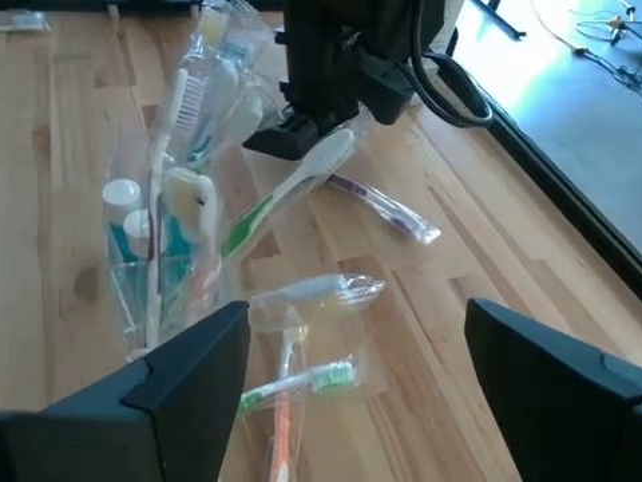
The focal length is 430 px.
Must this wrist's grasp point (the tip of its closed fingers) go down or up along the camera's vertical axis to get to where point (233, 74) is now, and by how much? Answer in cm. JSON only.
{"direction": "up", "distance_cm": 10.6}

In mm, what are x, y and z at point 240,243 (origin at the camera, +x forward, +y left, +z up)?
(249, 46, -1)

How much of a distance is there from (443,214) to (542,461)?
382 millimetres

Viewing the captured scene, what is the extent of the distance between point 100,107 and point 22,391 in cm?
30.2

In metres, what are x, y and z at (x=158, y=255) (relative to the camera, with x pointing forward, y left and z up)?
(0.246, 0.092, -0.008)

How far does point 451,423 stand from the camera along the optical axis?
30.5cm

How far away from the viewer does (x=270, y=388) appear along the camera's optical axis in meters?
0.293

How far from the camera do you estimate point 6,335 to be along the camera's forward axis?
0.294m

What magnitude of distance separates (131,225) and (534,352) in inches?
9.18

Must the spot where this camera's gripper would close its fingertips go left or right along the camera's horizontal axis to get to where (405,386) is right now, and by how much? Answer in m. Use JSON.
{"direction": "right", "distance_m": 0.051}

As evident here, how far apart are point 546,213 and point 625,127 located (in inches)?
100.80

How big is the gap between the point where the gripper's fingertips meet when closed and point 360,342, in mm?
235

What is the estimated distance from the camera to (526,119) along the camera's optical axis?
2328mm

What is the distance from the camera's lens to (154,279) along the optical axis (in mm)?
250

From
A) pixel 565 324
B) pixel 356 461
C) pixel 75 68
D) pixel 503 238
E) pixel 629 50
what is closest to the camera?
pixel 356 461

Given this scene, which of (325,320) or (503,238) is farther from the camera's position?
(503,238)

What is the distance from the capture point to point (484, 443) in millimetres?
299

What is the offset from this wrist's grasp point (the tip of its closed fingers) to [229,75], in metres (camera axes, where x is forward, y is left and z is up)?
(0.118, 0.060, 0.105)

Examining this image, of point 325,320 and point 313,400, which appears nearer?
point 313,400

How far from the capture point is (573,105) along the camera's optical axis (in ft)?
8.239

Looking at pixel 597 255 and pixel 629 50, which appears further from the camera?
pixel 629 50

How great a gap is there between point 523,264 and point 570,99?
264.5 cm

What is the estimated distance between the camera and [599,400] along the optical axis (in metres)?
0.062

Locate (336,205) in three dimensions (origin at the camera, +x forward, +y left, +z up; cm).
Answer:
(42.5, -1.5, 3.5)

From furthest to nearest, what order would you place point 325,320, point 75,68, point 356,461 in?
point 75,68, point 325,320, point 356,461

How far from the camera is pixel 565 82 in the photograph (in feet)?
8.776
